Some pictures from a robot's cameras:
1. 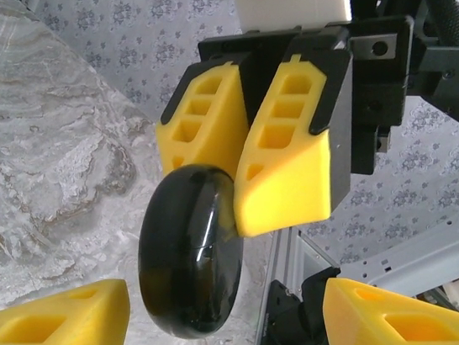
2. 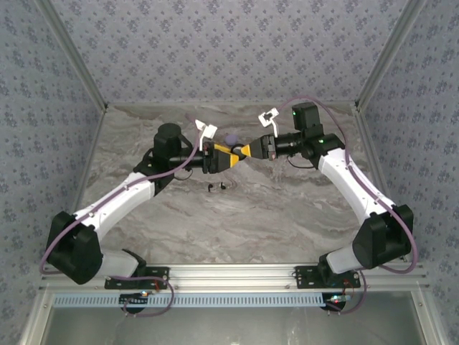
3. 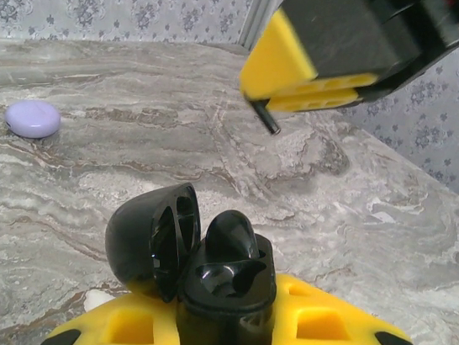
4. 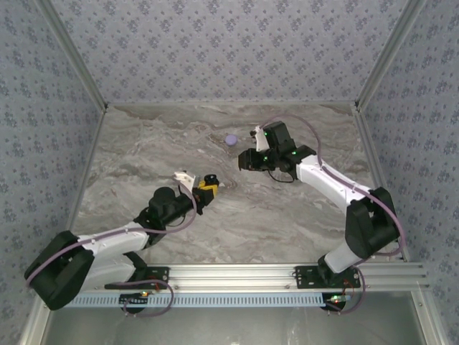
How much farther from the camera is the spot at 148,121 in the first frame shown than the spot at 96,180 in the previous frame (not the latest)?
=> 13.8 in.
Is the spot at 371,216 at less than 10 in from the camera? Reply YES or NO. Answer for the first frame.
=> NO.
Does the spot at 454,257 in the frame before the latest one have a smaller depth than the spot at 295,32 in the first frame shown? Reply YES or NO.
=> NO.
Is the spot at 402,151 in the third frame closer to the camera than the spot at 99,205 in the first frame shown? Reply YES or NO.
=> NO.
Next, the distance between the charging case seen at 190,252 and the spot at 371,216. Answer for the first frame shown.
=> 29.7 in.
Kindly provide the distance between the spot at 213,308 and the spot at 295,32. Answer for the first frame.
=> 4.5 in.
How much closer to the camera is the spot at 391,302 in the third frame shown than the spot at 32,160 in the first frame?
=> 3.7 in.
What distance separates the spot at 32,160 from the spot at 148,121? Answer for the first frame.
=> 10.8 in.
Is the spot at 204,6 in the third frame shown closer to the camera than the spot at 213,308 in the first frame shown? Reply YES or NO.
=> NO.
